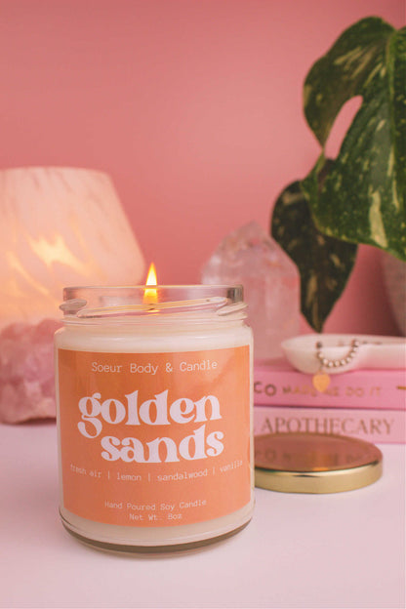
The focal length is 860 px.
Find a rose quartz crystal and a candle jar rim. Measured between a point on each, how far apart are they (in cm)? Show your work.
Rose quartz crystal: pixel (260, 285), depth ≈ 53.8 cm
Candle jar rim: pixel (151, 304), depth ≈ 31.8 cm
Offset in the image plane ≈ 5.6 cm
Depth offset = 53.8 − 31.8 = 22.0 cm
Distance = √(offset in the image plane² + depth offset²) = √(5.6² + 22.0²) = 22.7 cm
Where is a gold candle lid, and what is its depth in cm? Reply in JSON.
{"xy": [314, 463], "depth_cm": 38.8}
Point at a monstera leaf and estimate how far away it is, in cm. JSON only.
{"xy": [312, 254], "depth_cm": 54.6}
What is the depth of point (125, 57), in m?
0.60
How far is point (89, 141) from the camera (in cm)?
60.2
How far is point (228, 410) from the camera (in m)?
0.32
